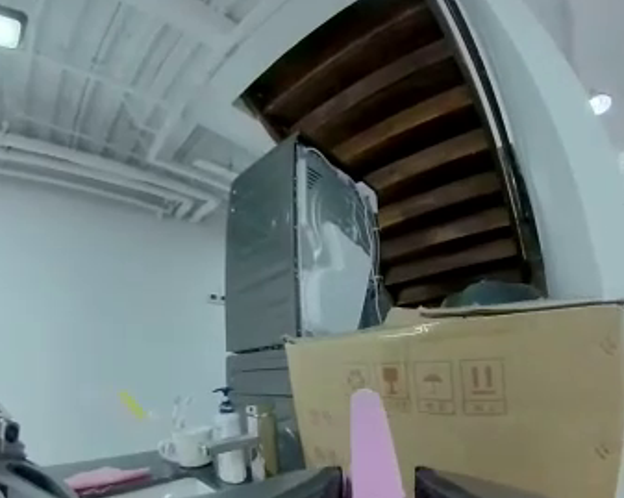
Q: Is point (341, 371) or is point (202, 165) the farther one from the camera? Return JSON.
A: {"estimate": "point (202, 165)"}
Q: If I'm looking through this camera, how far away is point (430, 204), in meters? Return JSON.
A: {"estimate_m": 1.83}
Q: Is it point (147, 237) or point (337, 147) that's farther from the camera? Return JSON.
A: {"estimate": "point (147, 237)"}
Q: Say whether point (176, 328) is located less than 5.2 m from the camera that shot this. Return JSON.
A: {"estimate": true}
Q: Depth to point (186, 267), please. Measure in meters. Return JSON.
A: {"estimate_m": 2.68}
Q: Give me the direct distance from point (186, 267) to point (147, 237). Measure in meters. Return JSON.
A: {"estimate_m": 0.44}
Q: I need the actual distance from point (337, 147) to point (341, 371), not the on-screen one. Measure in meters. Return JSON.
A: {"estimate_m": 1.79}
